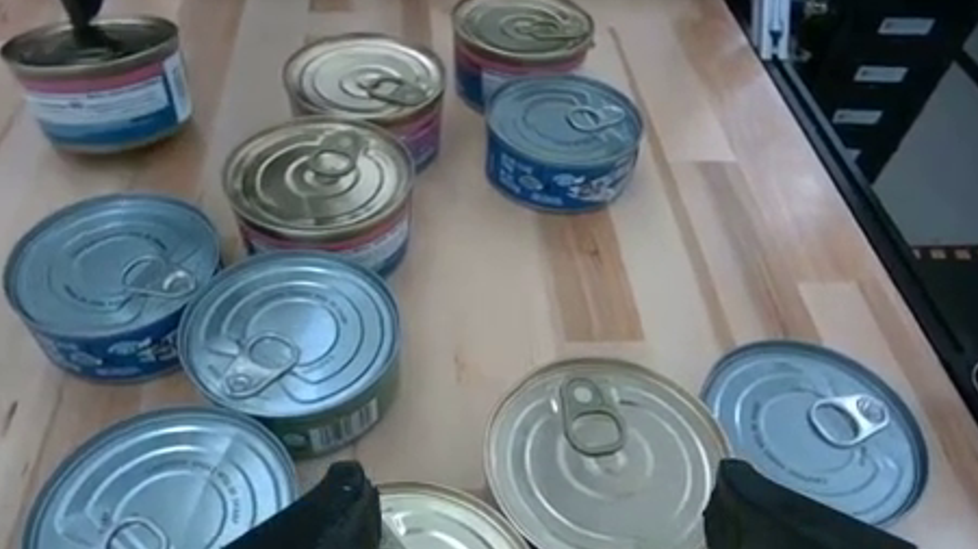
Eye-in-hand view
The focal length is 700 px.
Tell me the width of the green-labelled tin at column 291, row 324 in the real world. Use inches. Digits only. 3.4
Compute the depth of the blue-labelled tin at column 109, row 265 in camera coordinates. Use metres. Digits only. 0.293
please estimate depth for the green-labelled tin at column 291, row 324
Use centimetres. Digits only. 28.0
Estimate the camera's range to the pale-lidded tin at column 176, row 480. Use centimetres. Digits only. 23.6
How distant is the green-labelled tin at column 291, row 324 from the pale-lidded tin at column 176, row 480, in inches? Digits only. 3.0
